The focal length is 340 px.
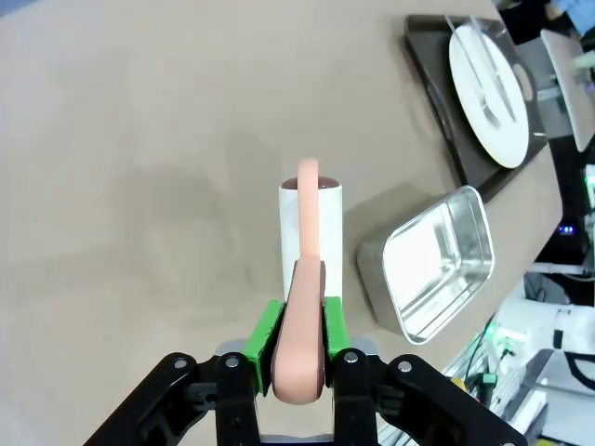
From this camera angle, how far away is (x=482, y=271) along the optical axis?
395 mm

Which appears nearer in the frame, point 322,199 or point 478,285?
point 322,199

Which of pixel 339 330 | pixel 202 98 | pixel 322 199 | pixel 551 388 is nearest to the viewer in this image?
pixel 339 330

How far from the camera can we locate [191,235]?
0.281 m

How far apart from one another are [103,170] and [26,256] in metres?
0.100

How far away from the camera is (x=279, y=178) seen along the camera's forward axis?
321 millimetres

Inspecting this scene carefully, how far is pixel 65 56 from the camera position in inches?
9.03

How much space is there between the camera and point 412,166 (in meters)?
0.404

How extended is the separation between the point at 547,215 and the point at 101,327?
0.823m

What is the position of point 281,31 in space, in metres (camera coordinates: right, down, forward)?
(-0.016, -0.218, 0.329)

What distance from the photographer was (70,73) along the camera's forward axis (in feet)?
0.763

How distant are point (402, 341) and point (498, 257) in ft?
0.827

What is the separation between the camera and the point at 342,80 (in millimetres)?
361

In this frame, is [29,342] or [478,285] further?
[478,285]

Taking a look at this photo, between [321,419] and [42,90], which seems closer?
[42,90]

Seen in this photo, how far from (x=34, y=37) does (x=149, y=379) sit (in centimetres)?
32.7

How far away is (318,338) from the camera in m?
0.125

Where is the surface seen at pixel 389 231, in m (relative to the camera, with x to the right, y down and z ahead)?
(0.093, 0.003, 0.331)

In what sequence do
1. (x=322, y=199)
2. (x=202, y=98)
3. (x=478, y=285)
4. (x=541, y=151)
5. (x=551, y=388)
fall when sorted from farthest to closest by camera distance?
(x=551, y=388) > (x=541, y=151) > (x=478, y=285) > (x=202, y=98) > (x=322, y=199)

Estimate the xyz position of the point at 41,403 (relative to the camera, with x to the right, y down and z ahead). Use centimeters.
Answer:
(-22.3, 15.4, 20.6)

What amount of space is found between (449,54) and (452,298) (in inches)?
14.00

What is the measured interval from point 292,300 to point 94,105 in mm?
242

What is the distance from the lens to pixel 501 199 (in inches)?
20.04
